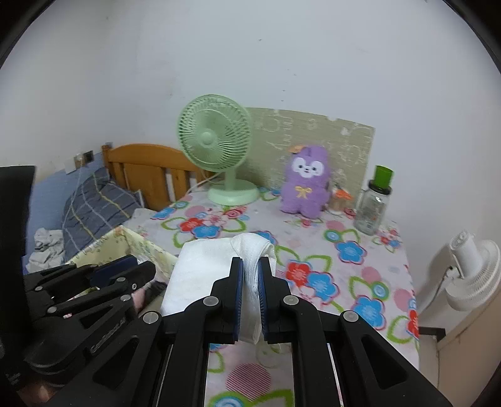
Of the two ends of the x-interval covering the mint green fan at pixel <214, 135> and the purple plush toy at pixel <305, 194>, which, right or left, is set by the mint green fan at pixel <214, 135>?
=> left
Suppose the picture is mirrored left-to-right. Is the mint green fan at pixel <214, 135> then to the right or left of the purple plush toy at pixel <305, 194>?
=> right
